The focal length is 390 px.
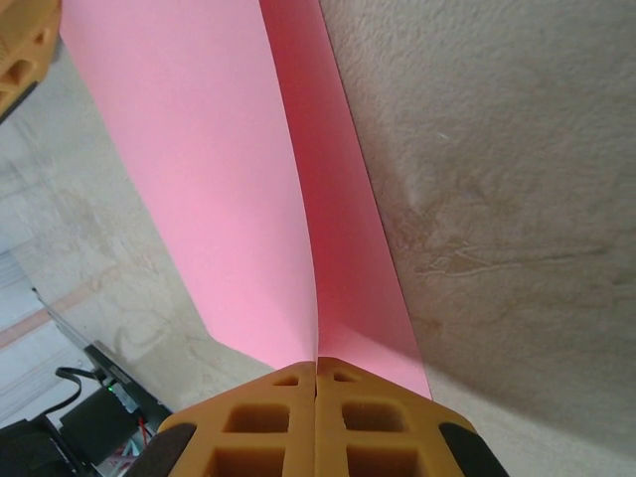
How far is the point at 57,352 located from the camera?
0.636m

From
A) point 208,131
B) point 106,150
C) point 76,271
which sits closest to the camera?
point 208,131

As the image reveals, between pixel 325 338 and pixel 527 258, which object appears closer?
pixel 527 258

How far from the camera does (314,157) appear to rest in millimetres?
80

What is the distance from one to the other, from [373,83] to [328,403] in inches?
2.20

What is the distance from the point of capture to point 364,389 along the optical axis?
0.248 ft

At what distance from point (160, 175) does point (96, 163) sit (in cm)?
5.3

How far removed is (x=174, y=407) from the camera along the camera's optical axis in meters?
0.333

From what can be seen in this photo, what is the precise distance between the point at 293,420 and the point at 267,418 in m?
0.010

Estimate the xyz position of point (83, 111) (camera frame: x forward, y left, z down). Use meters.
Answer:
(0.145, 0.086, -0.046)

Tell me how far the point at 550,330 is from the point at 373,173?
4.1cm

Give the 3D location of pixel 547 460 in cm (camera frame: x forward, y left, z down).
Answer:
(8.2, -4.9, 4.8)

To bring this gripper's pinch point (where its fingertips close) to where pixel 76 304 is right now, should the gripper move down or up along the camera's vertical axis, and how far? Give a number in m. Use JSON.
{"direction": "down", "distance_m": 0.035}

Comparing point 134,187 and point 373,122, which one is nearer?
point 373,122

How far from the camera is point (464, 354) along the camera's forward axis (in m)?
0.082

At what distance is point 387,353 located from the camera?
9.8cm

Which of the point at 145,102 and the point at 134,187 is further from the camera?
the point at 134,187

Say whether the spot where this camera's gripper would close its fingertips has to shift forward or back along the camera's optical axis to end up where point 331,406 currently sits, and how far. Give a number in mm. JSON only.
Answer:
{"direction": "back", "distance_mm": 25}

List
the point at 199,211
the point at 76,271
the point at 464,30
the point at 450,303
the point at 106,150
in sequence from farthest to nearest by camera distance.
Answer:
the point at 76,271 > the point at 106,150 > the point at 199,211 > the point at 450,303 > the point at 464,30

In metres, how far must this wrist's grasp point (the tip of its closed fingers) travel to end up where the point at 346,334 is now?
0.015

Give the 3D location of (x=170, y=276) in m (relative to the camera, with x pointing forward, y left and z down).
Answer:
(0.174, 0.065, 0.018)

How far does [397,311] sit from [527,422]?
34 millimetres

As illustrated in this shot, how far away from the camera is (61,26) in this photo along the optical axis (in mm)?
120

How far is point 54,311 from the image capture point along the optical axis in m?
0.555

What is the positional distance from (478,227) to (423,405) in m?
0.033

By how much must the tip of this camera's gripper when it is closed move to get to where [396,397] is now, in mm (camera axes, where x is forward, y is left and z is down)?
(-22, -14, -4)

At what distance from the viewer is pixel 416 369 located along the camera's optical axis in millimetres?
94
